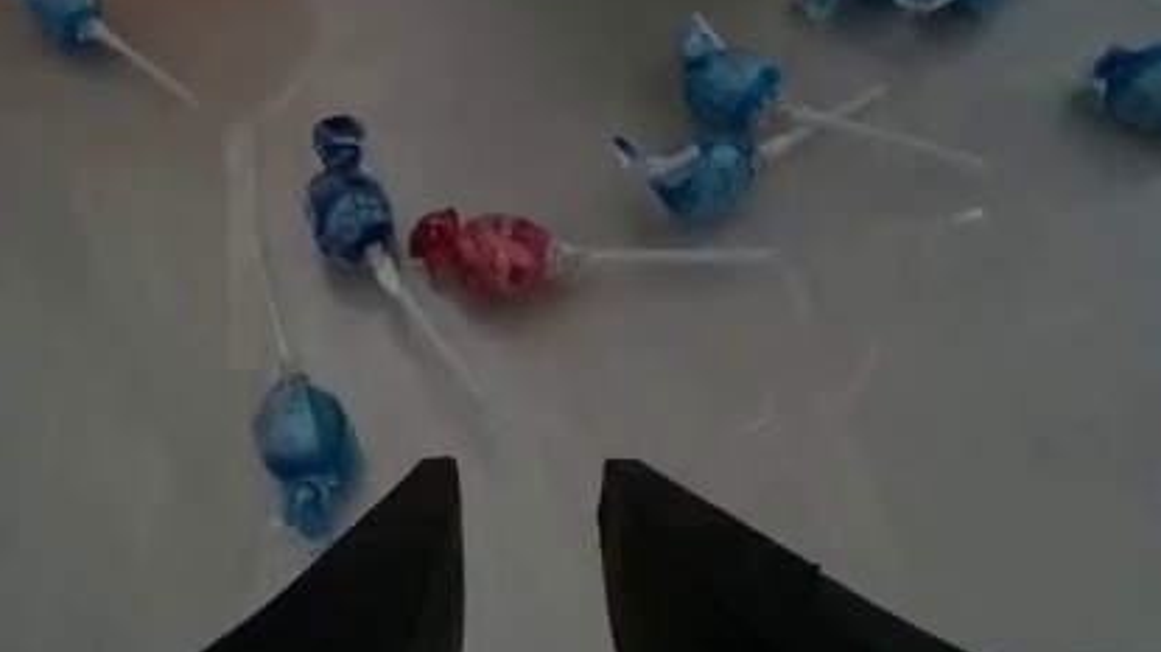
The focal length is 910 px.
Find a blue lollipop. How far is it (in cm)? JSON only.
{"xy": [62, 1], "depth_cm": 27.0}
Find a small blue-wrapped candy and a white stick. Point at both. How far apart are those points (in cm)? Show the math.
Small blue-wrapped candy: pixel (306, 435), depth ≈ 18.3 cm
White stick: pixel (104, 37), depth ≈ 27.2 cm
Gap in the image plane ≈ 13.3 cm
Depth gap = 27.2 − 18.3 = 8.9 cm
Total distance = √(gap in the image plane² + depth gap²) = √(13.3² + 8.9²) = 16.0 cm
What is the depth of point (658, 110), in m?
0.25
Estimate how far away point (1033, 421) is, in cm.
19.1
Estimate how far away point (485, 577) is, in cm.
18.1
